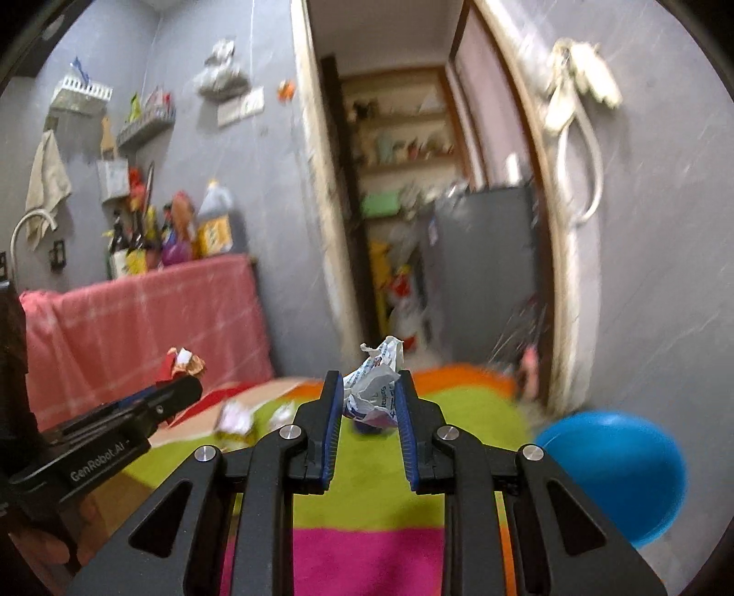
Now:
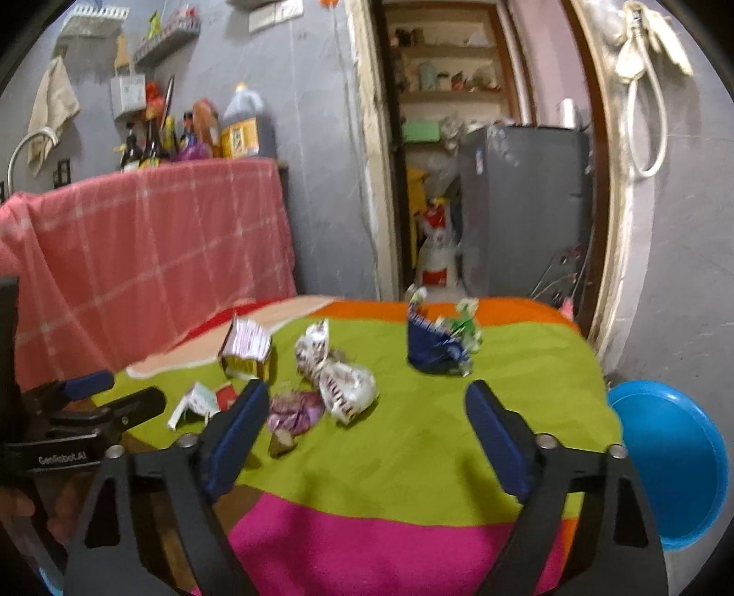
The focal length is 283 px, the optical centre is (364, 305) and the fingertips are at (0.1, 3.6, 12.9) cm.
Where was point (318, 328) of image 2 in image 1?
[286, 407]
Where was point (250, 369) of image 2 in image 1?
[239, 439]
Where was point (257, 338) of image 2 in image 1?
[243, 415]
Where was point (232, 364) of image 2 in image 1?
[225, 435]
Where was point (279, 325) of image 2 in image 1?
[258, 406]
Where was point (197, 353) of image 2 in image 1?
[196, 428]
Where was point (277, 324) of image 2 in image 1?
[257, 405]
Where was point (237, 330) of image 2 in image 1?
[228, 409]
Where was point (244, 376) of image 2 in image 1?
[234, 444]
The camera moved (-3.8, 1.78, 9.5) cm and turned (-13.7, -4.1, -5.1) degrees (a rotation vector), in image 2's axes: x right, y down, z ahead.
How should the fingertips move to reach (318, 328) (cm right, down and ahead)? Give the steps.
Same point in image 1: (286, 407)
Lens distortion: too large to triangulate
Estimated depth ≈ 23.7 cm
Right of the camera = (x − centre x) × depth / focal length = (318 − 364) × 23.7 / 283 = -3.9 cm
Down from the camera = (y − centre y) × depth / focal length = (328 − 305) × 23.7 / 283 = 1.9 cm
From the fingertips = (right, down, depth) − fingertips = (-3.9, 1.9, 23.7) − (0.1, 3.6, 12.9) = (-4.0, -1.7, 10.8) cm
Between the fingers? no
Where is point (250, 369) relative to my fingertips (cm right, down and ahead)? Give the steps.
Same point in image 1: (239, 439)
Lens distortion: too large to triangulate
Estimated depth ≈ 24.8 cm
Right of the camera ≈ -10.8 cm
Down from the camera ≈ 6.0 cm
From the fingertips = (right, down, depth) − fingertips = (-10.8, 6.0, 24.8) − (0.1, 3.6, 12.9) = (-10.9, 2.4, 11.9) cm
Between the fingers? no
